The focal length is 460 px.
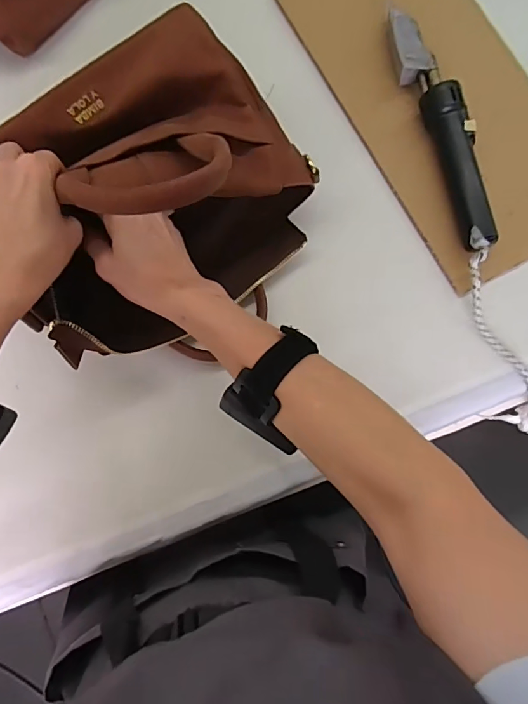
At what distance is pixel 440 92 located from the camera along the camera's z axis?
0.476 m

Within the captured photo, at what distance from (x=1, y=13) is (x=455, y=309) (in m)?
0.544

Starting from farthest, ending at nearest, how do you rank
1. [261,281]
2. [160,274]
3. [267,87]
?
[267,87]
[261,281]
[160,274]

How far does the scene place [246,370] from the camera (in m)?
0.298

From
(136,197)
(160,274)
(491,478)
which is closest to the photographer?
(136,197)

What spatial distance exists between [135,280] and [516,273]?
0.380m

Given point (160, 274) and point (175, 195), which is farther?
point (160, 274)

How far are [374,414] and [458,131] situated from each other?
0.346 meters

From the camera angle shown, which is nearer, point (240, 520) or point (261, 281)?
point (261, 281)

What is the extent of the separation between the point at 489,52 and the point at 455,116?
128mm

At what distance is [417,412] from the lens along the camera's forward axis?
459 millimetres

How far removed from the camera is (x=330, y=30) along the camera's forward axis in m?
0.535

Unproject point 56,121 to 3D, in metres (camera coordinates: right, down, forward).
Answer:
(-0.164, -0.180, 0.365)

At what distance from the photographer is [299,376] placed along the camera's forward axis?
28.2 cm

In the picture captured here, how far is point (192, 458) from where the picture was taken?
435 mm

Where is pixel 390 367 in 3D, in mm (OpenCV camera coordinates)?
(124, 16, 463)

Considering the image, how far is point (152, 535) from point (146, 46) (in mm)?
414

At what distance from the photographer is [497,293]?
0.488 metres

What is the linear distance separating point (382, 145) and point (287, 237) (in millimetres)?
153

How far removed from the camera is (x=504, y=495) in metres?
1.521

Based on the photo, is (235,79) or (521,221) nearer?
(235,79)

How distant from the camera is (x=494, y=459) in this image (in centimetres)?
154.1

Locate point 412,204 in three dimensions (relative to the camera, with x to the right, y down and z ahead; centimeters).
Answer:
(14.9, -14.9, 49.1)
